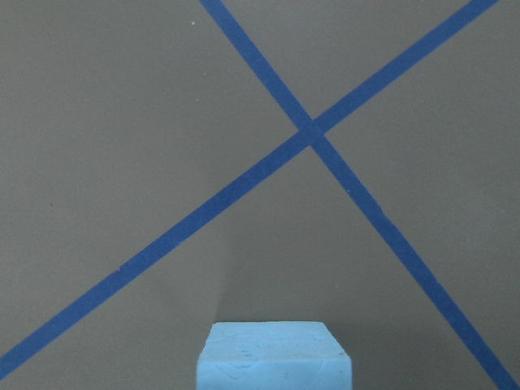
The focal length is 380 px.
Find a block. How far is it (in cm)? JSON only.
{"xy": [280, 355], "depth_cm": 15.8}
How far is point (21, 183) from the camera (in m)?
0.210
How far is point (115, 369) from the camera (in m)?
0.207
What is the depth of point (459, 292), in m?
0.215
